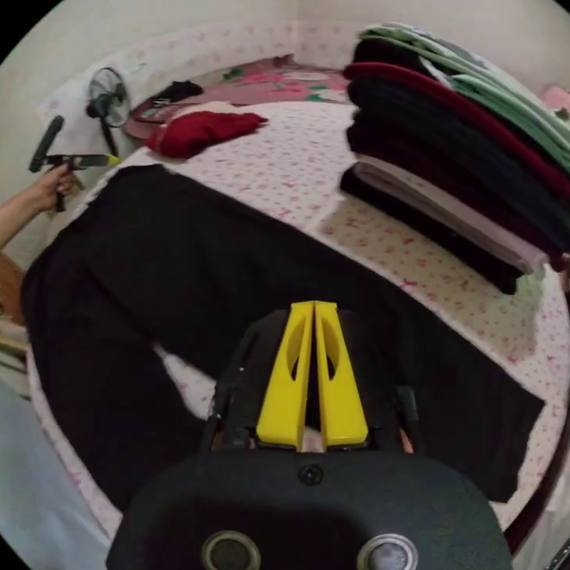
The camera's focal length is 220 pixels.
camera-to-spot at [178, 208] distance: 0.36m.
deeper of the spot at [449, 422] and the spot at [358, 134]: The spot at [358, 134].
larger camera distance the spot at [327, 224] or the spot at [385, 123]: The spot at [327, 224].
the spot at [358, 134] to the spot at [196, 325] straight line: 0.32m.
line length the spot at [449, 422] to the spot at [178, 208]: 0.51m.
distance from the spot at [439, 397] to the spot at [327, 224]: 0.28m.
